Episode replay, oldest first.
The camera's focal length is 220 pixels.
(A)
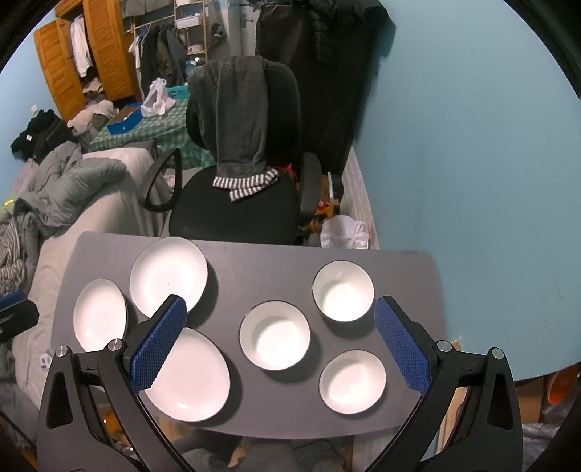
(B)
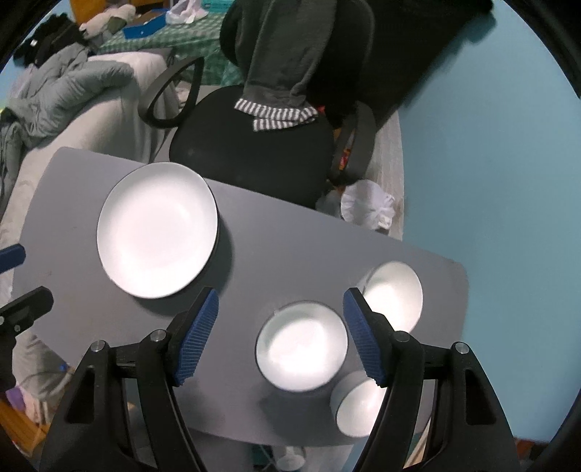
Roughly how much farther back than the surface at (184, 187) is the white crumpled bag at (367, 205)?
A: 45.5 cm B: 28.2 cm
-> A
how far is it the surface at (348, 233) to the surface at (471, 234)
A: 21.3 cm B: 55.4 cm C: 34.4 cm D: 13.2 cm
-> C
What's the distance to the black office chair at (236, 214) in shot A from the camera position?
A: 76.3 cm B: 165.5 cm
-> A
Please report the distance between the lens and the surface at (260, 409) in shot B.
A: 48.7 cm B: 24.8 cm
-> B
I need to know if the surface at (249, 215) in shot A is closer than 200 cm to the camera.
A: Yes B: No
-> A
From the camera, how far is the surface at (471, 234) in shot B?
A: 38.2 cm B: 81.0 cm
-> A
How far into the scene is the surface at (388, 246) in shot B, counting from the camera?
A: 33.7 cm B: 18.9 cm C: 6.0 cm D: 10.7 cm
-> A
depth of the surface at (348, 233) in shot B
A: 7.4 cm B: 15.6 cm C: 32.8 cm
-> C
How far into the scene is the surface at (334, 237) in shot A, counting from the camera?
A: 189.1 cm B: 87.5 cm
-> B
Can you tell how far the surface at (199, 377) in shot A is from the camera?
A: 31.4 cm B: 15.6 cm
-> A
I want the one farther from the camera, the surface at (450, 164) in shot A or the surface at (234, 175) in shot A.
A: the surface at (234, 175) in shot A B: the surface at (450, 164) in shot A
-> A
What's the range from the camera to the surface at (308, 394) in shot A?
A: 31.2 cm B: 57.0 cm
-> A
